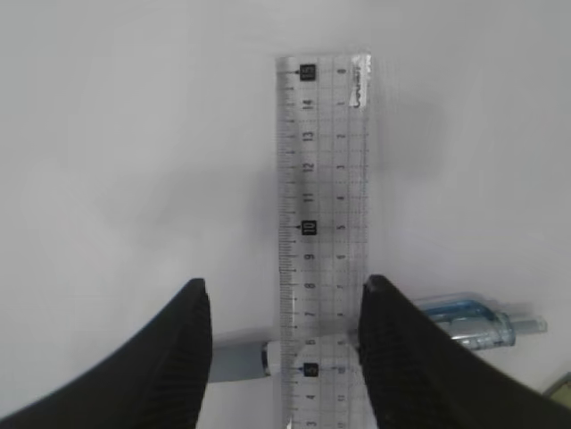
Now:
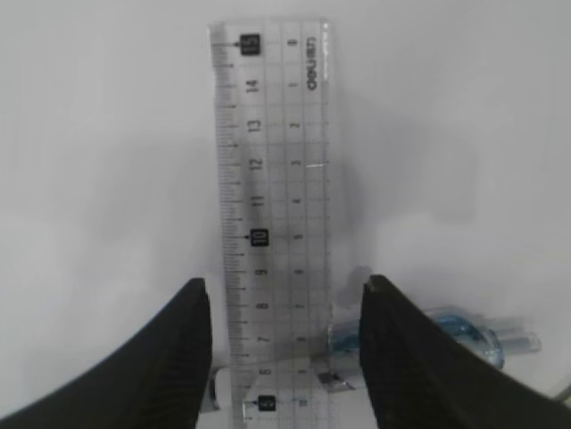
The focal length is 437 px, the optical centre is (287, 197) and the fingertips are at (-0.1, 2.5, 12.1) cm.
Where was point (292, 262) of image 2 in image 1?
[336, 249]
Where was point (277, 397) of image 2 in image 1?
[319, 364]
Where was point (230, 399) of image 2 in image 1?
[280, 366]
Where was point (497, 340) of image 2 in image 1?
[509, 322]
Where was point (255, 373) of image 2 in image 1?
[302, 343]
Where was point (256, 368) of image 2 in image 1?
[303, 339]
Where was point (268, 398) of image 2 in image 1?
[312, 365]
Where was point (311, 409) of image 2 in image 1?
[348, 376]
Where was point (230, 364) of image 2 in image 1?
[280, 334]
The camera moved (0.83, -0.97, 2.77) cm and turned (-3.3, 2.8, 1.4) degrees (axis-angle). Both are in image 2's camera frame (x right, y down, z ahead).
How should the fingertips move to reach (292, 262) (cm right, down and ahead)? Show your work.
Match in image 1: (336, 249)
Lens distortion: small
Without the rotation = (336, 249) rotated by (3.3, -2.8, -1.4) degrees = (315, 223)
Disparity in y = 223 - 262 = -39 px
Pixels from centre = 223 - 197 = 26 px
Depth = (focal length * move down - pixels from centre * move ahead) / disparity = (437 * (-0.97) - 26 * 2.77) / (-39) = (-423.89 - 72.02) / (-39) = -495.91 / (-39) = 12.7 cm
Right of the camera = (x - centre x) * depth / focal length = (292 - 287) * 12.7 / 437 = 0.1 cm
Down from the camera = (y - centre y) * depth / focal length = (262 - 197) * 12.7 / 437 = 1.9 cm
Offset = (right, down, depth) - fingertips = (0.1, 1.9, 12.7) - (-0.1, 2.5, 12.1) = (0.2, -0.6, 0.6) cm
Between the fingers? maybe
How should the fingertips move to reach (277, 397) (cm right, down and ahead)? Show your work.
Match in image 1: (319, 364)
Lens distortion: small
Without the rotation = (319, 364) rotated by (3.3, -2.8, -1.4) degrees = (301, 335)
Disparity in y = 335 - 397 = -62 px
Pixels from centre = 335 - 197 = 138 px
Depth = (focal length * move down - pixels from centre * move ahead) / disparity = (437 * (-0.97) - 138 * 2.77) / (-62) = (-423.89 - 382.26) / (-62) = -806.15 / (-62) = 13.0 cm
Right of the camera = (x - centre x) * depth / focal length = (277 - 287) * 13.0 / 437 = -0.3 cm
Down from the camera = (y - centre y) * depth / focal length = (397 - 197) * 13.0 / 437 = 5.9 cm
Offset = (right, down, depth) - fingertips = (-0.3, 5.9, 13.0) - (-0.1, 2.5, 12.1) = (-0.2, 3.4, 0.9) cm
Between the fingers? no
